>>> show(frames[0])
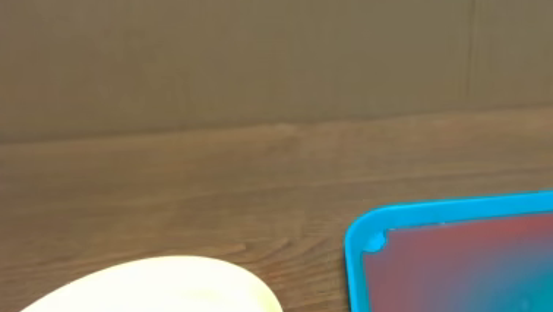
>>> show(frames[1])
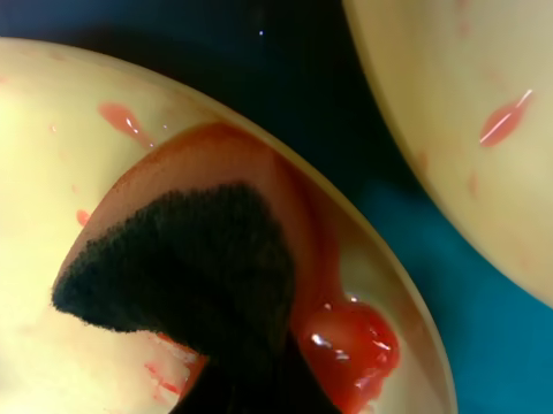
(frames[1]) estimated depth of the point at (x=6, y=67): 8 cm
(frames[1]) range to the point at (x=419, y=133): 8 cm
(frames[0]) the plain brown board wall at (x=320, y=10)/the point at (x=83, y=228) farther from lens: the plain brown board wall at (x=320, y=10)
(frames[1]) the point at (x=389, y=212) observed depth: 9 cm
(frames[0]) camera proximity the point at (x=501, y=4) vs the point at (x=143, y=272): the point at (x=143, y=272)
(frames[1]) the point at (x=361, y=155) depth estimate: 9 cm
